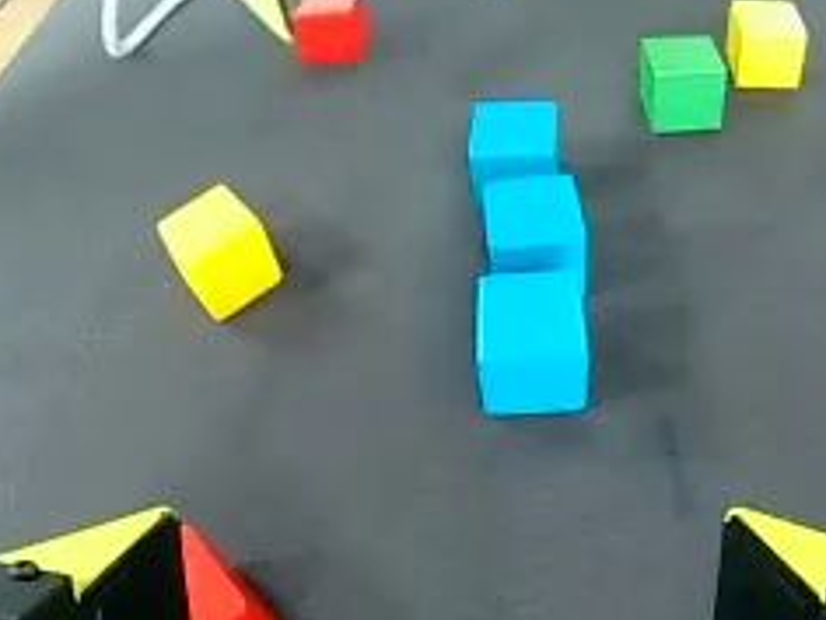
**If this photo were flipped horizontally, which side of the blue cube at (530, 313) would the green cube at (684, 75) appear on, right or left?**
left

**If we want the yellow cube at (218, 243) and the blue cube at (530, 313) less likely to touch, which way should the yellow cube at (218, 243) be nudged sideways in the picture, left or right?**
left

**Suppose a toy car drives from the green cube at (684, 75) straight to the photo's right side. Does it have to cross the middle of the photo?**
no

**If you cropped rows off the top of the photo one at a time, which of the green cube at (684, 75) or the blue cube at (530, 313) would disappear first?**
the green cube

**If you slide a sheet of paper down over the printed photo from its top edge, which of the green cube at (684, 75) or the blue cube at (530, 313) gets hidden first?**
the green cube

